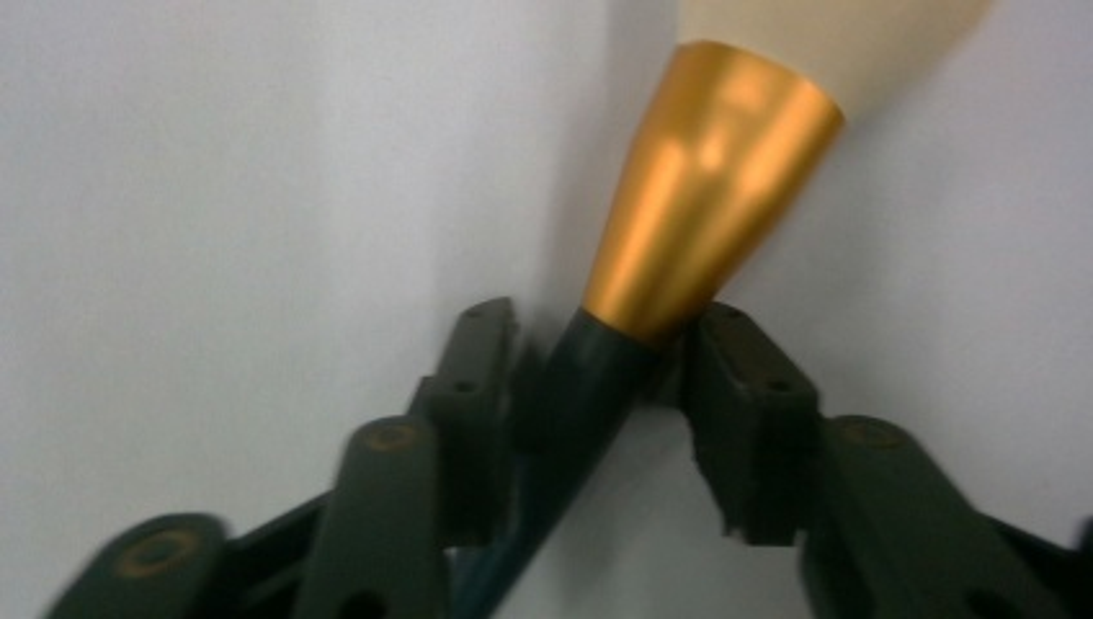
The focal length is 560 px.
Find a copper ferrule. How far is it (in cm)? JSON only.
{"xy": [741, 122], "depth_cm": 8.1}
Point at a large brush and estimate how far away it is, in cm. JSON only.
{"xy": [787, 65], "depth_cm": 8.6}
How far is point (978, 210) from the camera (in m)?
0.109
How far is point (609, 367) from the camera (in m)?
0.085
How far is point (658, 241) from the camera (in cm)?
8.0
